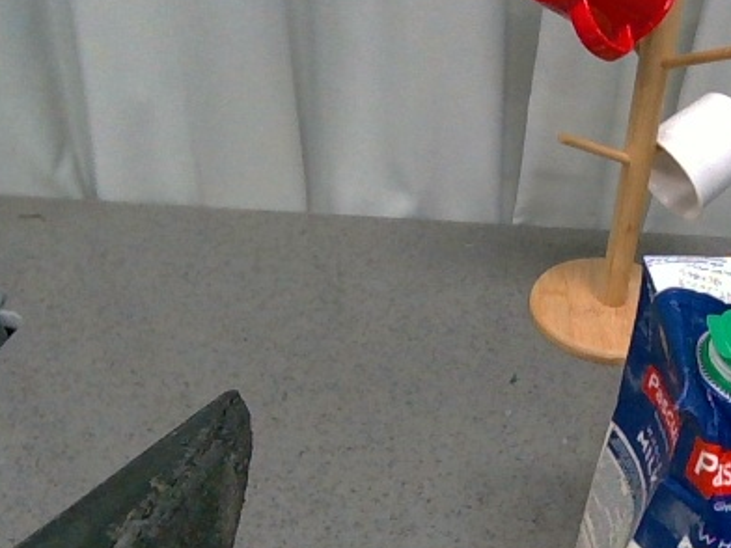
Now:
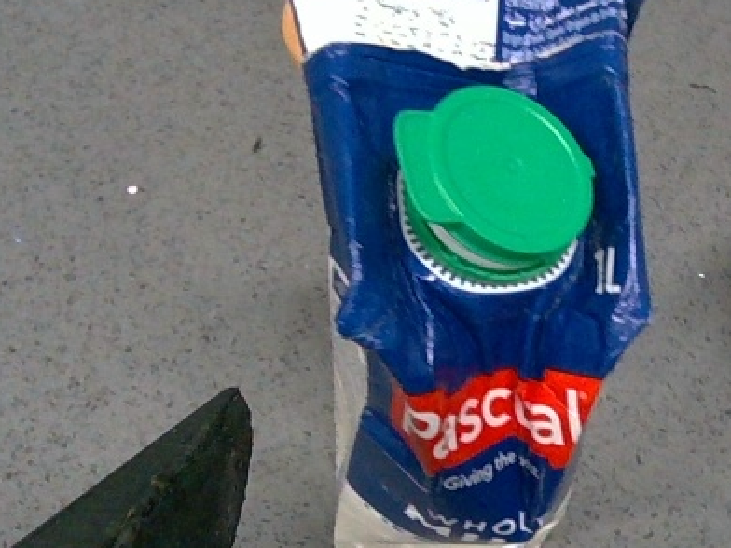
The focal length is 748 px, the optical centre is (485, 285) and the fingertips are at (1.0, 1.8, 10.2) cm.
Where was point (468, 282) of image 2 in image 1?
out of view
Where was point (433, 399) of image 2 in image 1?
[716, 448]
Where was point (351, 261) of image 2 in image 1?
[684, 375]
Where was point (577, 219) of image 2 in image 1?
out of view
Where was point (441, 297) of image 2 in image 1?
[719, 403]
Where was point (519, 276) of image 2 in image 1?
out of view
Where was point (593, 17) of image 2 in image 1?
out of view
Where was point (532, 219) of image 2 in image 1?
out of view
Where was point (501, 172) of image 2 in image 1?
out of view
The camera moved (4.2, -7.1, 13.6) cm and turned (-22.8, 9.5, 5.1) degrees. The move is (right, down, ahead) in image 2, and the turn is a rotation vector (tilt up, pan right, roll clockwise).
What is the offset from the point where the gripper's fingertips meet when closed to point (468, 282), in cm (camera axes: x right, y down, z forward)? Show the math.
Match in image 1: out of view, so can't triangulate
Depth by eye ≈ 12.2 cm
Right of the camera = (x - centre x) · depth / focal length = (468 - 485) · 12.2 / 748 = -0.3 cm
Down from the camera = (y - centre y) · depth / focal length = (282 - 285) · 12.2 / 748 = 0.0 cm
From the fingertips = (right, down, depth) - fingertips = (-0.3, 0.0, 12.2) - (1.0, 1.8, 10.2) = (-1.3, -1.8, 2.0) cm
Between the fingers? no
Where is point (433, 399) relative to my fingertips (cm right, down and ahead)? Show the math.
Match in image 1: (716, 448)
Lens distortion: small
Without the rotation = (716, 448) rotated by (22.8, -9.5, -5.1) degrees = (584, 130)
Parallax in y = 130 - 399 = -269 px
Pixels from centre = 130 - 285 = -155 px
Depth = (focal length · move down - pixels from centre · move ahead) / parallax = (748 · (-7.1) - (-155) · 13.6) / (-269) = (-5310.8 - (-2108)) / (-269) = -3202.8 / (-269) = 11.9 cm
Right of the camera = (x - centre x) · depth / focal length = (433 - 485) · 11.9 / 748 = -0.8 cm
Down from the camera = (y - centre y) · depth / focal length = (399 - 285) · 11.9 / 748 = 1.8 cm
From the fingertips = (right, down, depth) - fingertips = (-0.8, 1.8, 11.9) - (1.0, 1.8, 10.2) = (-1.8, 0.0, 1.7) cm
Between the fingers? no
